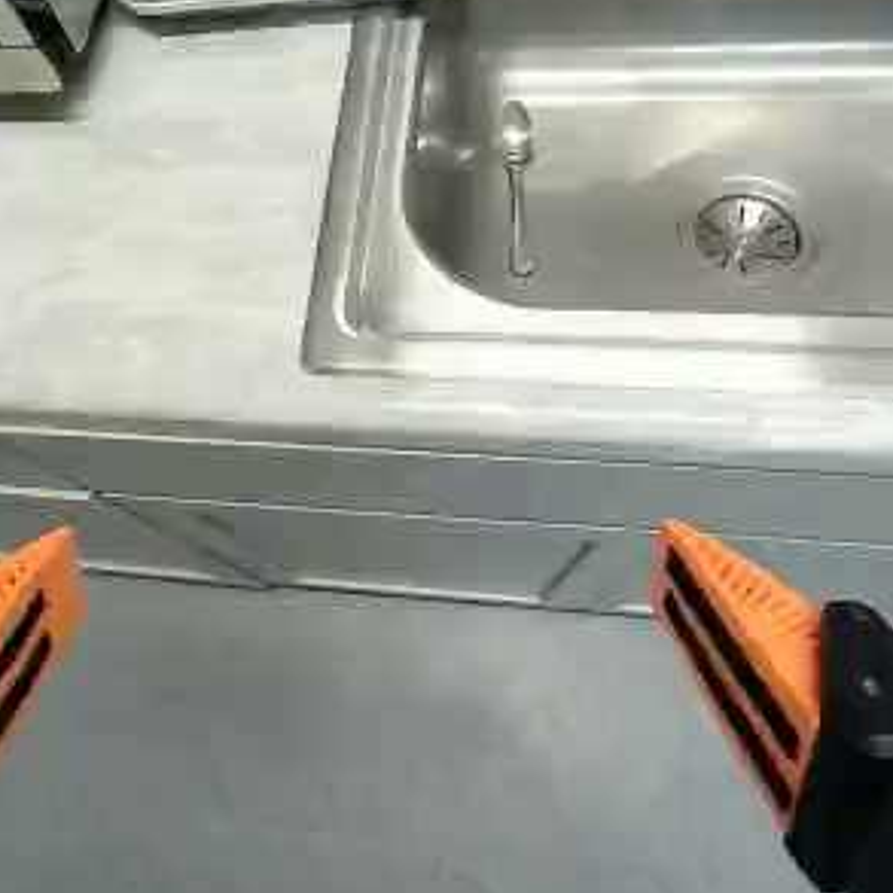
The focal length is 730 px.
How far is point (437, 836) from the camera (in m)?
1.012
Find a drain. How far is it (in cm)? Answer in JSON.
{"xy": [748, 236], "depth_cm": 61.0}
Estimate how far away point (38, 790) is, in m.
1.096
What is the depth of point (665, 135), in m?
0.654
